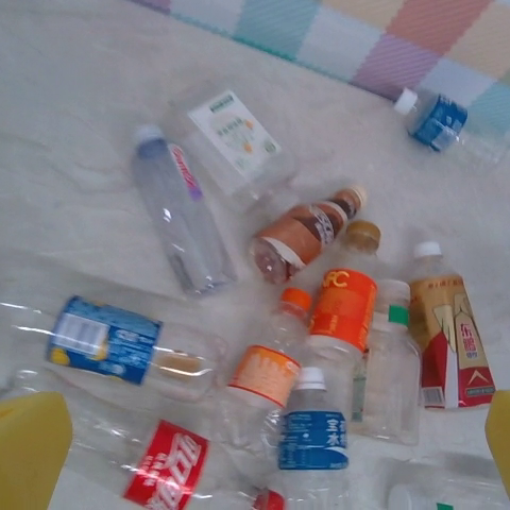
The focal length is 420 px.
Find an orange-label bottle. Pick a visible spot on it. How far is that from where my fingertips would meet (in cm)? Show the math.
Where the fingertips would meet: at (277, 414), depth: about 9.3 cm
Orange-label bottle: at (267, 372), depth: about 35.9 cm
Ahead = object depth - fingertip depth = 35.9 - 9.3 = 26.6 cm
Right of the fingertips: about -0.7 cm
Down from the fingertips: about 6.5 cm
Distance = sqrt(ahead^2 + right^2 + down^2) = sqrt(26.6^2 + (-0.7)^2 + 6.5^2) = 27.4 cm
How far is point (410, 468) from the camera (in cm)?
43.3
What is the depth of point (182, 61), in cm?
50.4
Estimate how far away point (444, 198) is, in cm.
57.0
